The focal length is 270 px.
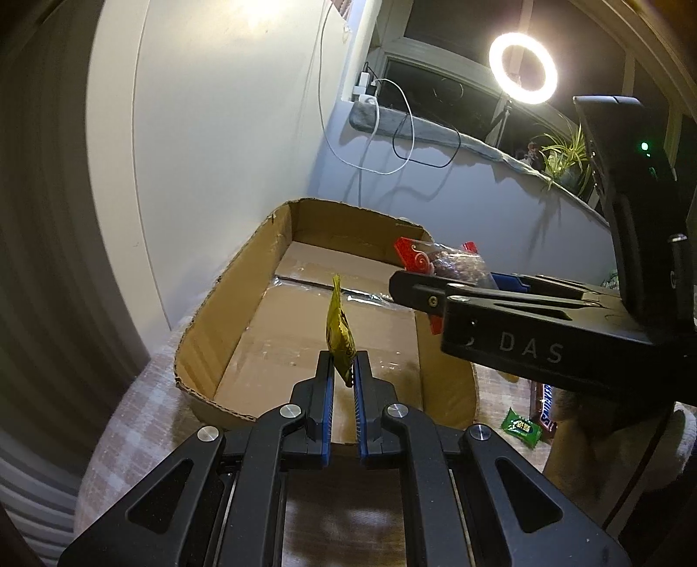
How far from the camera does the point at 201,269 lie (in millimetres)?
255

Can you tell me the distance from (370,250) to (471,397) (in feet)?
0.758

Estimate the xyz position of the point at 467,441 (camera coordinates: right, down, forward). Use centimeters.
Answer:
(3.6, 4.4, 6.3)

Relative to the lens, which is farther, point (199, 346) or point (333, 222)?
point (333, 222)

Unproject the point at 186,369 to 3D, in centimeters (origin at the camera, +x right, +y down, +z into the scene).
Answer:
(-8.8, 4.5, 12.7)

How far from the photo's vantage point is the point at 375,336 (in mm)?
240

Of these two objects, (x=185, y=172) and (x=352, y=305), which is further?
(x=352, y=305)

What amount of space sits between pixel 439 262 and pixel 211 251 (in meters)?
0.237

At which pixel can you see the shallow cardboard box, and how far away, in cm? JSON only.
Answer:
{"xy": [244, 305], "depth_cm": 21.0}

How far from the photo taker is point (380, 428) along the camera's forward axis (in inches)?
2.95

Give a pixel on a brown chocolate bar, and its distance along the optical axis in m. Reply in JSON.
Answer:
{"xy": [547, 406], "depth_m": 0.189}

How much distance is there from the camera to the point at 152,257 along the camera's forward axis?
0.552 ft

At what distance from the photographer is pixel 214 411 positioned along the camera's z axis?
4.25 inches

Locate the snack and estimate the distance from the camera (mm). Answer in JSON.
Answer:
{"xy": [453, 262], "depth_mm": 136}

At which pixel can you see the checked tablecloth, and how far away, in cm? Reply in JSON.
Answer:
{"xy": [131, 419], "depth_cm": 12.9}

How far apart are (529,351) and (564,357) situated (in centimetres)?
1.2

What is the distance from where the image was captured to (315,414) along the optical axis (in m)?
0.079

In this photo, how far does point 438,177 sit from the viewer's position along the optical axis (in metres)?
0.658

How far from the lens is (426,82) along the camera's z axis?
103.8 cm

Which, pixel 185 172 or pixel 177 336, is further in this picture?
pixel 177 336

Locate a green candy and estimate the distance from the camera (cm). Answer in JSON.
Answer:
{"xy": [521, 430], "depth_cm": 18.0}

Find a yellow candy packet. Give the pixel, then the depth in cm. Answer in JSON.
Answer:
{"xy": [340, 336], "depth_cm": 11.1}

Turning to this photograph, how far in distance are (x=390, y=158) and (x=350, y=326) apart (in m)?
0.574
